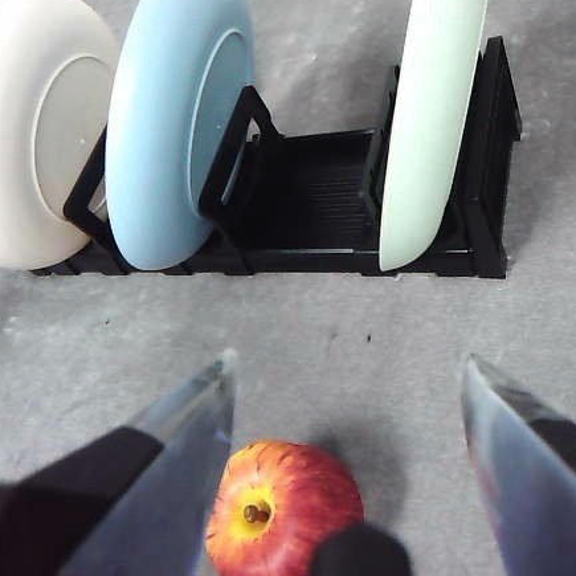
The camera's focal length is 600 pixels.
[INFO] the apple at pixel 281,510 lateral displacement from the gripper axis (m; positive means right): -0.03
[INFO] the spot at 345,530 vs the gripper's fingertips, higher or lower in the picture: lower
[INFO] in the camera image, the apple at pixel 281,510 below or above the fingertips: below
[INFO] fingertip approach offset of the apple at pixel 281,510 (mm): 89
